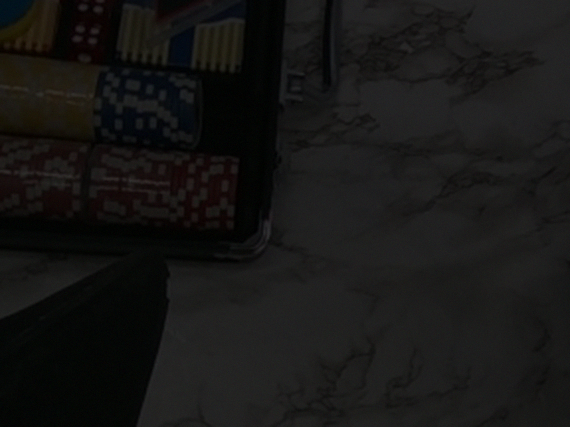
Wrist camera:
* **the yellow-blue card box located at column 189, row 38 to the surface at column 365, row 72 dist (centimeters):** 10.7
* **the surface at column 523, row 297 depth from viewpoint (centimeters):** 43.9
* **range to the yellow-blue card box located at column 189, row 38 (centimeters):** 43.4
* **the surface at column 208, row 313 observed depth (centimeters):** 42.3
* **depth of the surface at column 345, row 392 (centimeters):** 41.7
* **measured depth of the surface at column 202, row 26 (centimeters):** 43.6
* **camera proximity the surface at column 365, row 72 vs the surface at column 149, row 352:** surface at column 149, row 352
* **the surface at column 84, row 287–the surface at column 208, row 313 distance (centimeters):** 29.6
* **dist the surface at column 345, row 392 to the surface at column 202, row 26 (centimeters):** 21.3
